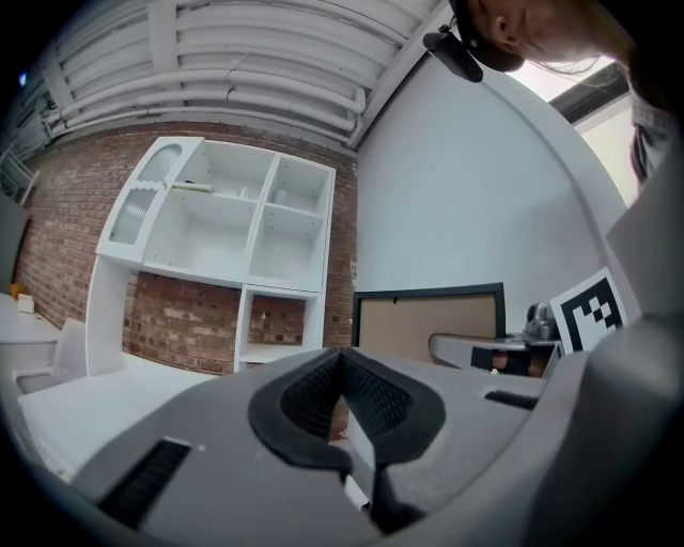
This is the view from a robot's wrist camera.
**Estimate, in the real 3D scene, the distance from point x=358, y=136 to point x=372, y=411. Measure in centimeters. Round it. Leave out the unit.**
171

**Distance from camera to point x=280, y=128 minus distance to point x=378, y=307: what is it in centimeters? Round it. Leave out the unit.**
81

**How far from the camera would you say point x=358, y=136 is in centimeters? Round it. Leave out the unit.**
118

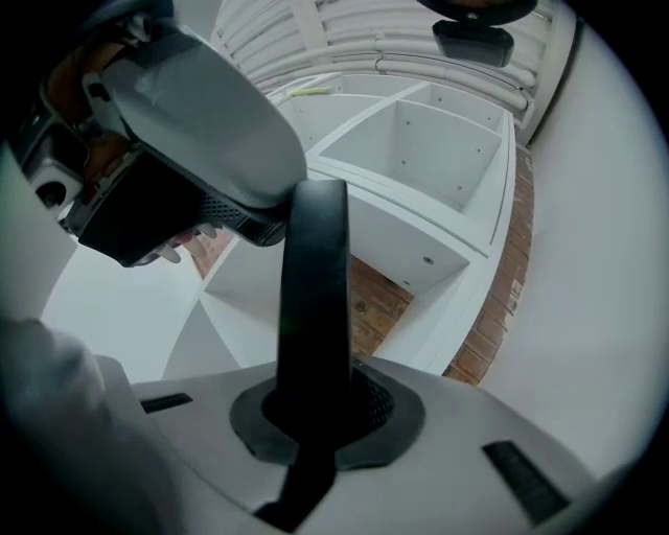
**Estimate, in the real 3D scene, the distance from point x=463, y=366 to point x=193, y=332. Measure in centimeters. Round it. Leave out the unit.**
64

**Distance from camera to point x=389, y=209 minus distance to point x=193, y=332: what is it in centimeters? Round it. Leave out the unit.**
-4

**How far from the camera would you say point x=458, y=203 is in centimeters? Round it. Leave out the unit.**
39

